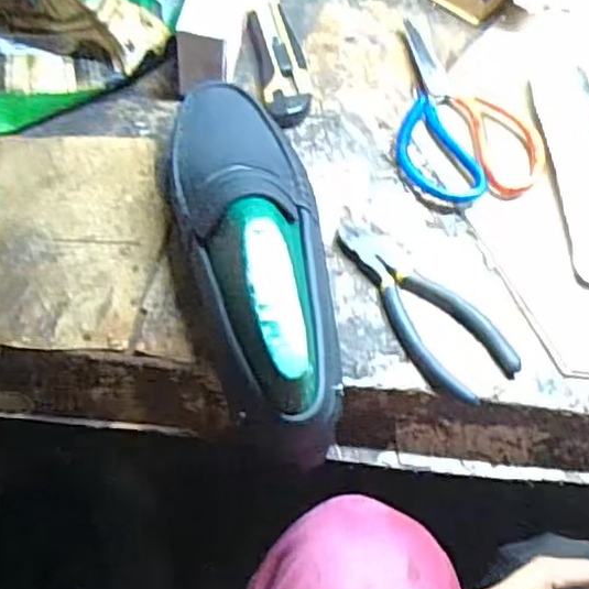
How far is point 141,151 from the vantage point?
1.786 ft

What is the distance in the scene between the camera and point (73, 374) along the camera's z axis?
0.49 meters

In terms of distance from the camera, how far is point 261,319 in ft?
1.26

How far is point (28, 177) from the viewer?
1.751 feet

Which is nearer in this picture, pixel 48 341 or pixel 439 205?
pixel 48 341

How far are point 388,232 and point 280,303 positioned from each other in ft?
0.51

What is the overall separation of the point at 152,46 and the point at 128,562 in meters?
0.64

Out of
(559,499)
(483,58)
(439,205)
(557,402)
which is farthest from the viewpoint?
(559,499)

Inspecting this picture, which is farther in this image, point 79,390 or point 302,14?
point 302,14

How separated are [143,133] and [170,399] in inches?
8.02

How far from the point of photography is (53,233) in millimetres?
511

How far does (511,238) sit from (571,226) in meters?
0.04

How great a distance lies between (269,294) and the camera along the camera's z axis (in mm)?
390

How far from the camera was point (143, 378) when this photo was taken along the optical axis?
492 mm

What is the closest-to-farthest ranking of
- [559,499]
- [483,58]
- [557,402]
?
[557,402] → [483,58] → [559,499]

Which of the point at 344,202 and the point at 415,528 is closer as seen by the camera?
the point at 415,528

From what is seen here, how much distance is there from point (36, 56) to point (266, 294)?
0.29 metres

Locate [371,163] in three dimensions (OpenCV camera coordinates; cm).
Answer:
(5.9, -10.0, 54.9)

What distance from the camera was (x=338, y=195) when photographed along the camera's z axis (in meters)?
0.53

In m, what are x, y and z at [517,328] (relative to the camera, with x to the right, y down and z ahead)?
(0.151, 0.023, 0.483)

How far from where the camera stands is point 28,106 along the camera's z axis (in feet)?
1.78

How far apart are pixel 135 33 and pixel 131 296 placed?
0.20 meters

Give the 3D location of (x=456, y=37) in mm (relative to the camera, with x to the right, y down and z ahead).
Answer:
(140, -222, 625)
